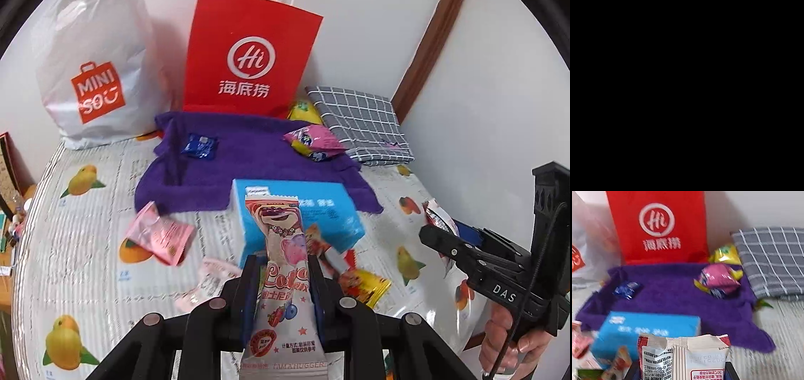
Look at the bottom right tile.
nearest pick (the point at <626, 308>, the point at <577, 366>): point at <577, 366>
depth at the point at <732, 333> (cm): 26.8
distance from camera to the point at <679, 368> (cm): 10.1
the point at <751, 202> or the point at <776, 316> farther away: point at <751, 202>
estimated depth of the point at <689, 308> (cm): 35.7
